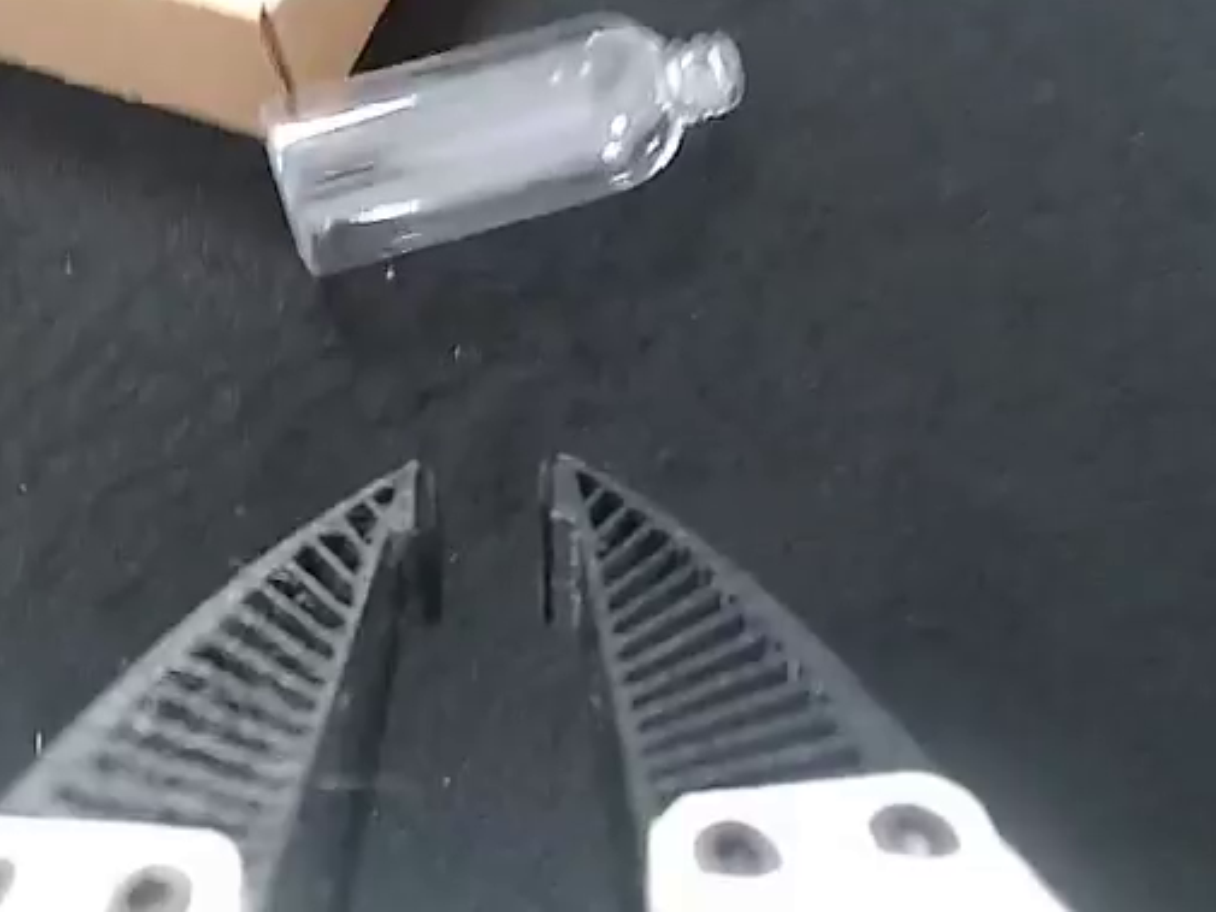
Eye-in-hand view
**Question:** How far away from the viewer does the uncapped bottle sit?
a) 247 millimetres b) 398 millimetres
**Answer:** a

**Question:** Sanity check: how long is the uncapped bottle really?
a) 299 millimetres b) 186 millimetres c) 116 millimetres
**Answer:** c

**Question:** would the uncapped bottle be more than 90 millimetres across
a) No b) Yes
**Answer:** a

